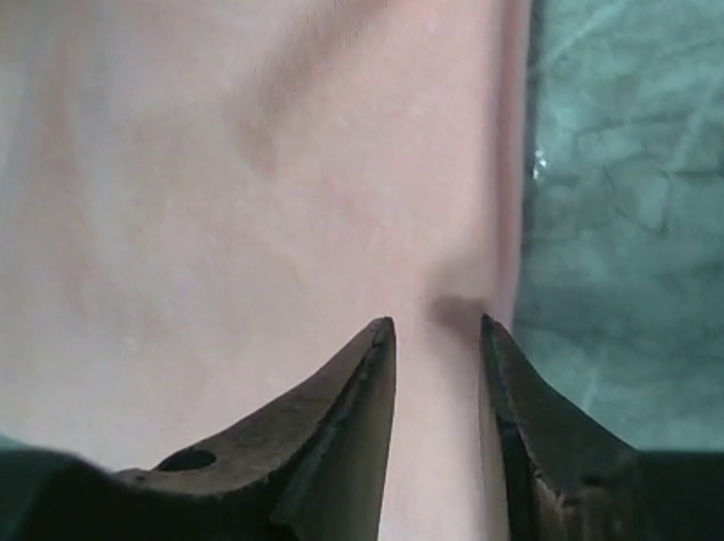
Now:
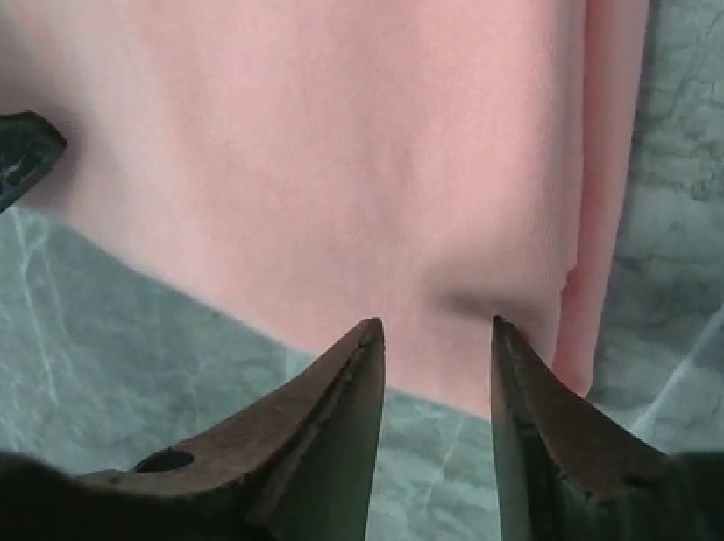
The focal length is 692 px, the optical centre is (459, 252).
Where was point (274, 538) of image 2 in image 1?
on the gripper
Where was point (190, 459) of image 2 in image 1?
on the gripper
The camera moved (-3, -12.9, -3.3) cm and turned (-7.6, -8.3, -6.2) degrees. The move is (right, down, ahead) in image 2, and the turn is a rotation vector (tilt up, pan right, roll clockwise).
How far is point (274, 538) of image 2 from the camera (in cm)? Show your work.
In image 1: it moves with the camera, so can't triangulate
Estimated depth ~ 6.3 cm
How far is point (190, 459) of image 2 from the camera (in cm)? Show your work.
In image 1: it moves with the camera, so can't triangulate
Estimated depth ~ 7.5 cm
